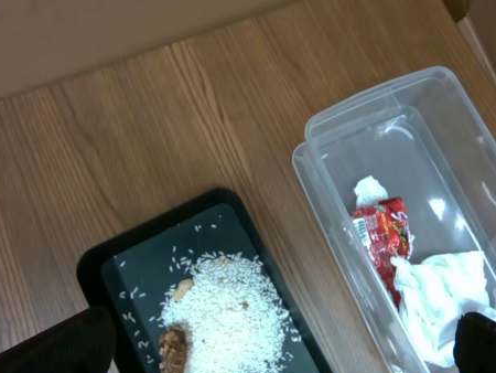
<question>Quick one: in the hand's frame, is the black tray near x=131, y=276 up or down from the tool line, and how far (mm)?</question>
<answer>Down: 180 mm.</answer>
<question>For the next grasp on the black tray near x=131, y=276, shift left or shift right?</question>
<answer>Left.</answer>
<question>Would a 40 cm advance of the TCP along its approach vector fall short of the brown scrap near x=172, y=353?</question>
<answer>Nope.</answer>
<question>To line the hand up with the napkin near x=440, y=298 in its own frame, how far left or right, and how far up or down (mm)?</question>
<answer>Right: 173 mm; down: 205 mm.</answer>
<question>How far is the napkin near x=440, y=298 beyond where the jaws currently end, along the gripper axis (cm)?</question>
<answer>24.3 cm.</answer>
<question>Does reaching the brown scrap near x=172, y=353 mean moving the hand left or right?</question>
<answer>Left.</answer>
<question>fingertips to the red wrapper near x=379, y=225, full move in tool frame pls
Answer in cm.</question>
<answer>Right: 10.6 cm; down: 13.5 cm; forward: 28.5 cm.</answer>
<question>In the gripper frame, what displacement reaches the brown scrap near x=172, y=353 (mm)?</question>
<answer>Left: 122 mm; down: 242 mm; forward: 198 mm.</answer>
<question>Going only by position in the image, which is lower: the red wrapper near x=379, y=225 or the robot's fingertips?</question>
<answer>The robot's fingertips.</answer>
